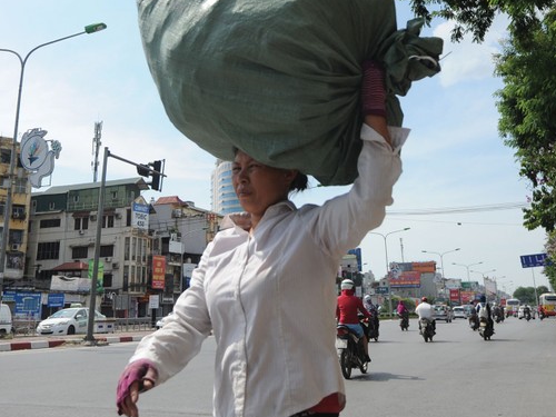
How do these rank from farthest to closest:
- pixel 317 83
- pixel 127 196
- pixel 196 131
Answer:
pixel 127 196
pixel 196 131
pixel 317 83

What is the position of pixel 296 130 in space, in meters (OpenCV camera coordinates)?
(0.05, -0.21, 1.63)

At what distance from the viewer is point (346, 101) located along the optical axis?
166 centimetres

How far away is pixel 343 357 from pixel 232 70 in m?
8.44

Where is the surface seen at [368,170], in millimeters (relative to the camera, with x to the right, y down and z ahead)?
(228, -97, 1579)

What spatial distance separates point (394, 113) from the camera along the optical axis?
1699 millimetres

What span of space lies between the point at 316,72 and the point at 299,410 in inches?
35.7

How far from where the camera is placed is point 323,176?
1806mm

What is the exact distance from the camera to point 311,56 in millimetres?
1596

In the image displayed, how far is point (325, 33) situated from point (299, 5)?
102 millimetres

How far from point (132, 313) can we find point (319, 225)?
1981 inches

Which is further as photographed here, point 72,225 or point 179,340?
point 72,225

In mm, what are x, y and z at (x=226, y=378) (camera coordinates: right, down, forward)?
(-155, 501, 1798)

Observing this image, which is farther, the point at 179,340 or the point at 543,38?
the point at 543,38

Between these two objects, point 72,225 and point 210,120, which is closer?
point 210,120

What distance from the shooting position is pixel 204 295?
1.98 meters

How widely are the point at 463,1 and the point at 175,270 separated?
48307mm

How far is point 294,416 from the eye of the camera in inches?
66.3

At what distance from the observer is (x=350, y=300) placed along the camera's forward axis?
10.2 m

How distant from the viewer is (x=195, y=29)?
1.68 metres

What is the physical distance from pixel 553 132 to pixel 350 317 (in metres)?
6.80

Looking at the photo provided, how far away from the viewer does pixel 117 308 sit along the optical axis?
47.2 m

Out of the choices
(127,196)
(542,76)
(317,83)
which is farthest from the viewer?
(127,196)
